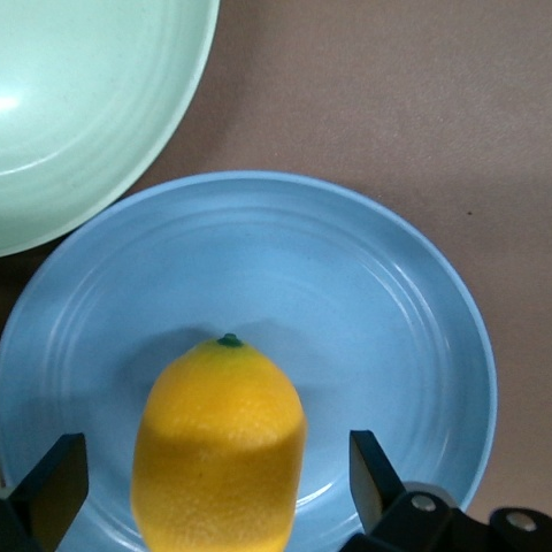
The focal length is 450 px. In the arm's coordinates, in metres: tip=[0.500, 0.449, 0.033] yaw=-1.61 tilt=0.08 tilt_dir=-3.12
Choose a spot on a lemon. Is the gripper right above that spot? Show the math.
Lemon: at (220, 442)
Where the gripper would land: (218, 439)
Error right in the picture ≈ 0.002 m
Error up in the picture ≈ 0.015 m
Picture right, in the arm's axes = (cos(yaw), sin(yaw)) = (cos(-1.61), sin(-1.61)) = (-0.039, -0.999)
Picture up, in the arm's axes = (-sin(yaw), cos(yaw)) = (0.999, -0.039)
Move = error right · picture right + error up · picture up = 0.002 · (-0.039, -0.999) + 0.015 · (0.999, -0.039) = (0.015, -0.003) m
Goal = tip + move = (0.500, 0.449) + (0.015, -0.003) = (0.515, 0.446) m
Length of the move = √(0.015² + (-0.003)²) = 0.015 m
Lined up (within 0.02 m)? 0.015 < 0.02, so yes
